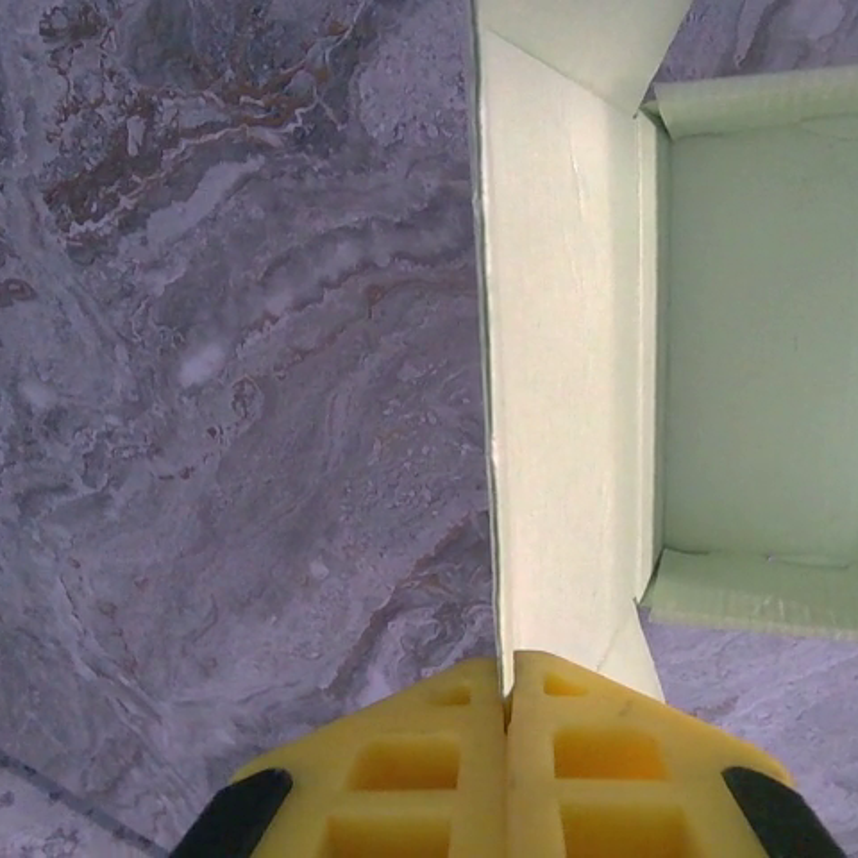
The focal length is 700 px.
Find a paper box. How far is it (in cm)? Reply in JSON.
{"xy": [776, 294], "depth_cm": 22.1}
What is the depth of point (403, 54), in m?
0.23
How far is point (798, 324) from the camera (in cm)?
22.1
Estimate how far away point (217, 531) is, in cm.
36.1
